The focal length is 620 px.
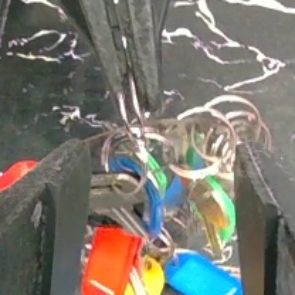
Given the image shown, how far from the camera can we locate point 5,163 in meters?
0.359

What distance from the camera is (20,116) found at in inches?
14.53

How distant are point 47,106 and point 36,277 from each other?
0.281m

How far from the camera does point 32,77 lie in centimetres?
37.9

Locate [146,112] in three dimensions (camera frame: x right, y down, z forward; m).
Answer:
(0.000, -0.010, 0.173)

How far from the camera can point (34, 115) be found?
36.9 centimetres

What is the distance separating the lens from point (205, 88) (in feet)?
1.220

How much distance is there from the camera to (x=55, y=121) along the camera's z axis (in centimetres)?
36.7

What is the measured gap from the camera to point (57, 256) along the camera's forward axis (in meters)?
0.111

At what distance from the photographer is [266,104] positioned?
366mm

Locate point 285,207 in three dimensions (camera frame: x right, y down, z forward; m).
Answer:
(0.022, 0.009, 0.097)
